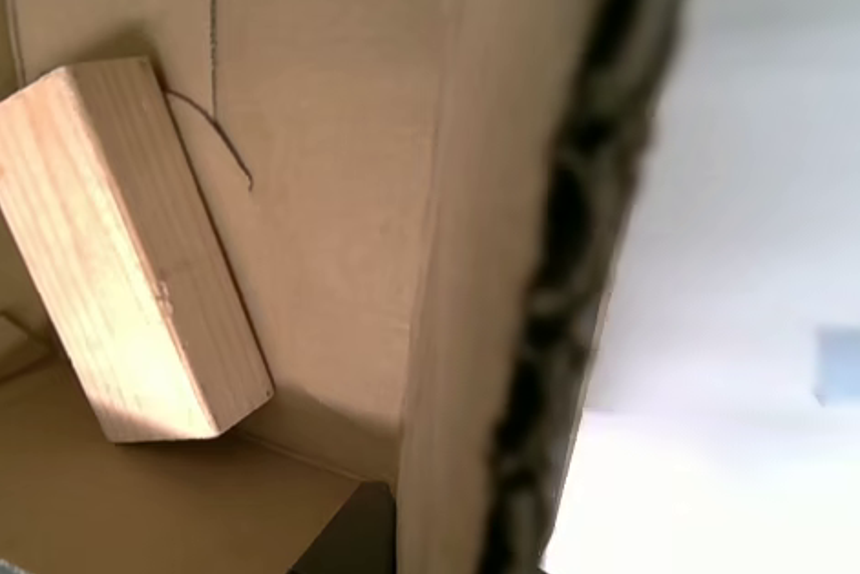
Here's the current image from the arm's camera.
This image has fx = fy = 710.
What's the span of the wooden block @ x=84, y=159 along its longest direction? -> Around 0.122 metres long.
